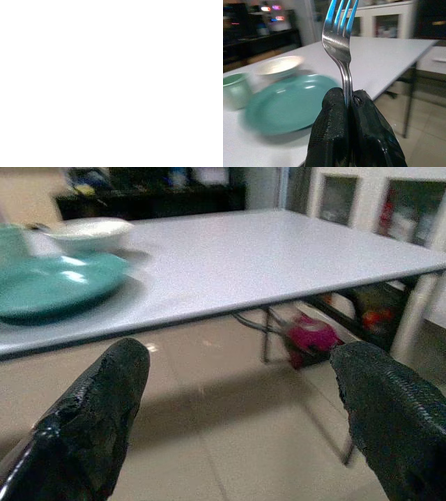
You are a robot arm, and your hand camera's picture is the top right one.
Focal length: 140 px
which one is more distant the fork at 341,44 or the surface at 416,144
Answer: I think the surface at 416,144.
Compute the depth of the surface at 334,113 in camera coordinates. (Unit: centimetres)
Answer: Maybe 6.6cm.
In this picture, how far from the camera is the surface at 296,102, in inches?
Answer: Around 13.4in.
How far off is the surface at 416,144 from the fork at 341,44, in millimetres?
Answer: About 985mm apart.
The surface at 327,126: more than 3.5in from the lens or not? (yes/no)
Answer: no
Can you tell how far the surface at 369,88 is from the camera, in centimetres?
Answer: Around 37.8cm.
